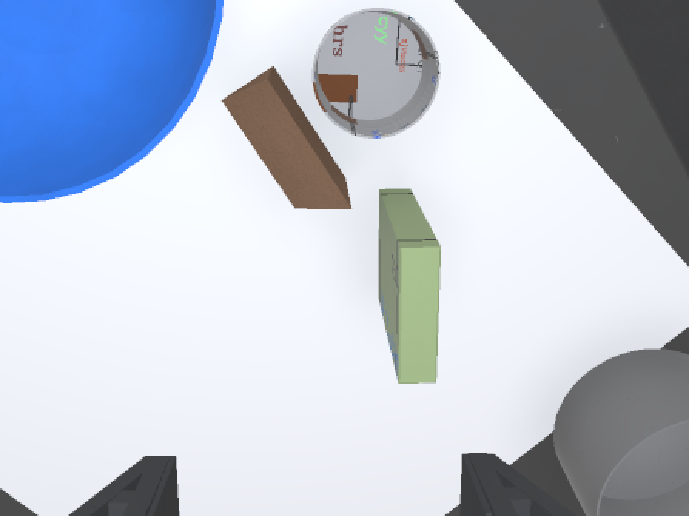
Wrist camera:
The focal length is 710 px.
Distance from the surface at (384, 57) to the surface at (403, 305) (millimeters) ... 133 mm
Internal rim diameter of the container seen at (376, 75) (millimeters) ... 57 mm
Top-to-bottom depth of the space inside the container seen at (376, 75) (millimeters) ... 35 mm
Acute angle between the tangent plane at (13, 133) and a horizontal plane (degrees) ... 52 degrees
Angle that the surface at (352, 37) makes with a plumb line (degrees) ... 90 degrees
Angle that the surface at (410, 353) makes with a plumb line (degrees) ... 90 degrees
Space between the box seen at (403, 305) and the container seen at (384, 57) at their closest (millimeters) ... 35 mm
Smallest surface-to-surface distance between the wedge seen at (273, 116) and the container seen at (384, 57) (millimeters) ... 11 mm
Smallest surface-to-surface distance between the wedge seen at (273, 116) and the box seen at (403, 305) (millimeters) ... 19 mm
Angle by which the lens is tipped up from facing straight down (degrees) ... 21 degrees
